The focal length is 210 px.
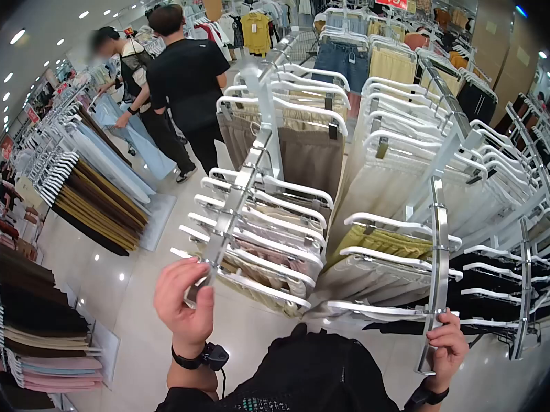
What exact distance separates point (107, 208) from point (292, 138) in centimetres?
137.0

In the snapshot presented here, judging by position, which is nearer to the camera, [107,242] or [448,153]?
[448,153]

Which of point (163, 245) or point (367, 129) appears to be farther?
point (163, 245)

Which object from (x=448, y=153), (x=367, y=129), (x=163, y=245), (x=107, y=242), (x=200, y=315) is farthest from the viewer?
(x=163, y=245)

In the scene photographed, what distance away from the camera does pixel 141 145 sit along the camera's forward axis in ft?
4.259

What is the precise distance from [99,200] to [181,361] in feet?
4.426

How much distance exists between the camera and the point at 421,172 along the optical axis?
43.0cm

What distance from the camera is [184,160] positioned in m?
1.993

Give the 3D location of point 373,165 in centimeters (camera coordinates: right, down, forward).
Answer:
(23.8, -9.8, 46.5)

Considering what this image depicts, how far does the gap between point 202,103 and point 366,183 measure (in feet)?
3.450

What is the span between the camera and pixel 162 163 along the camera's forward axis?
4.970 ft

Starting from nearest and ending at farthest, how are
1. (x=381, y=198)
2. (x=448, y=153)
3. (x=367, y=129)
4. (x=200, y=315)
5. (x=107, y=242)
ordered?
(x=200, y=315), (x=448, y=153), (x=367, y=129), (x=381, y=198), (x=107, y=242)

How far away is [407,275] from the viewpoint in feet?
1.482

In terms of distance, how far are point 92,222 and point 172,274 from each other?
4.595ft

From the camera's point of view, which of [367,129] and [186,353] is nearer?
[186,353]

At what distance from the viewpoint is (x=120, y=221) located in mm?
1261

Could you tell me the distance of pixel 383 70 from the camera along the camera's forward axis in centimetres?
119.4

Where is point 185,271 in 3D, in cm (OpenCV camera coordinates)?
(-11.6, 8.5, 24.8)

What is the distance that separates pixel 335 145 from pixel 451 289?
1.747 feet

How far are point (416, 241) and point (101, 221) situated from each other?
1.723 metres

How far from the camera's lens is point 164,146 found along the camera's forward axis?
1583mm

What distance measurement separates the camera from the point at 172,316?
0.220 m

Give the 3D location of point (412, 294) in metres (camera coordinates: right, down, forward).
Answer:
(0.504, 0.317, 0.598)
